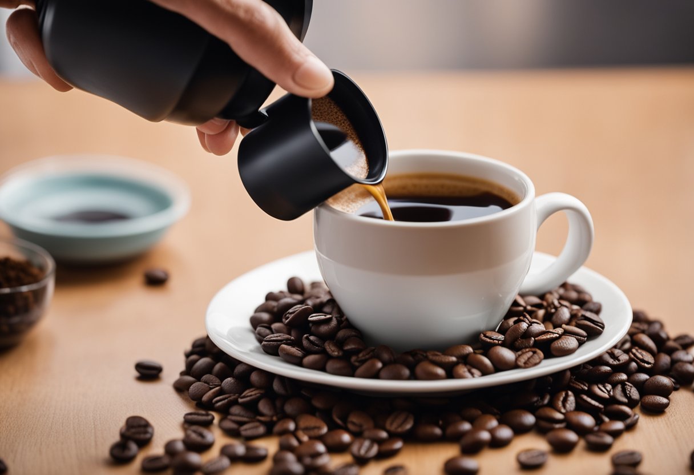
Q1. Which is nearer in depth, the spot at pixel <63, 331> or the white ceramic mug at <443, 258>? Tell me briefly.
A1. The white ceramic mug at <443, 258> is nearer.

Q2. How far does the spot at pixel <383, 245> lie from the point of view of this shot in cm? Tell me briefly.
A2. It's about 41.9 cm away.

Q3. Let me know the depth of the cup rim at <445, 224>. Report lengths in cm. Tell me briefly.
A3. Estimated at 41.4 cm.

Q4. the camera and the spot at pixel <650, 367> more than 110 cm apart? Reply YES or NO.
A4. NO

